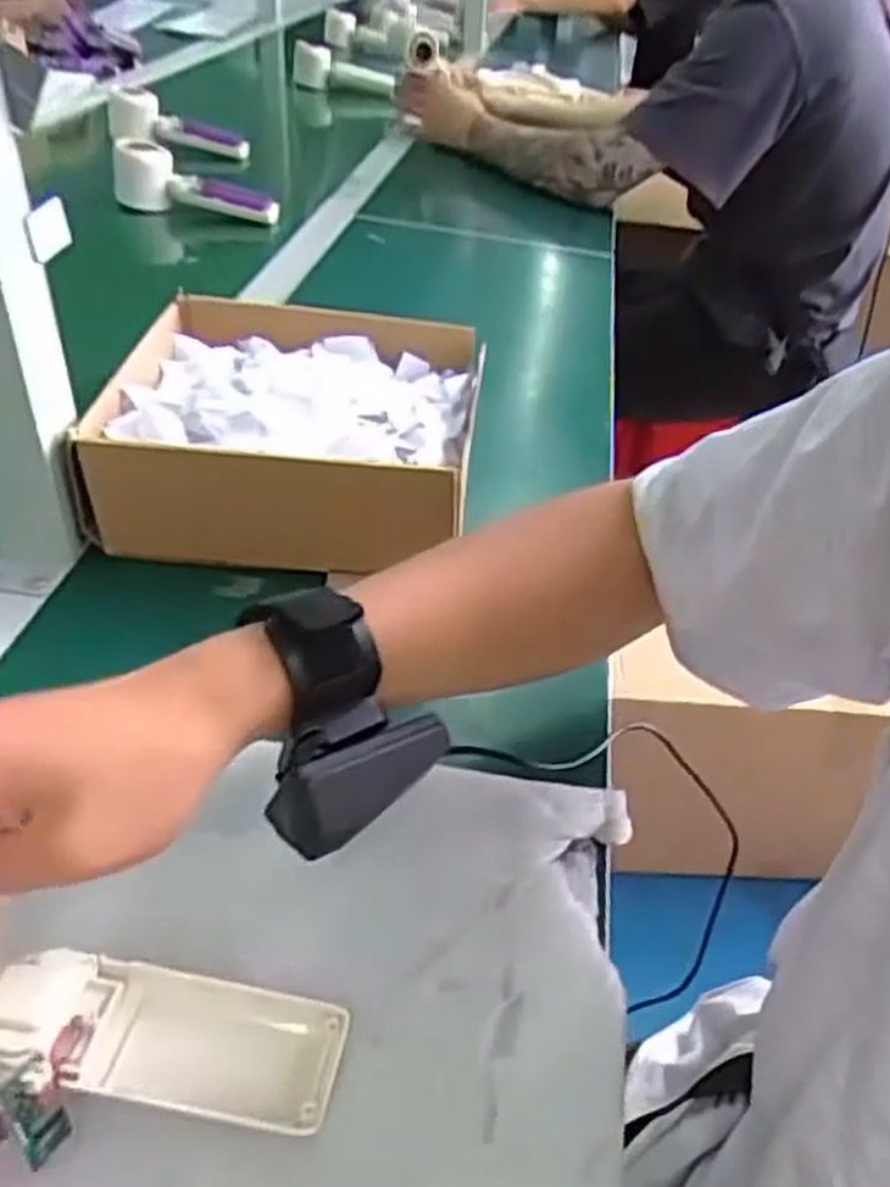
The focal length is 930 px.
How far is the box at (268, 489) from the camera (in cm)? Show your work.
Endpoints: (70, 436), (472, 436)
Actual size ≈ 24.8 cm
Size in the image = 472 − 70 = 402 px
Distance = focal length × actual size ÷ size in the image = 930 × 24.8 ÷ 402 = 57.4 cm
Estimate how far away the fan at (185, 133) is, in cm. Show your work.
Endpoints: (107, 116), (249, 143)
Actual size ≈ 18.3 cm
Size in the image = √((249 − 107)² + (143 − 116)²) = 145 px
Distance = focal length × actual size ÷ size in the image = 930 × 18.3 ÷ 145 = 117.4 cm
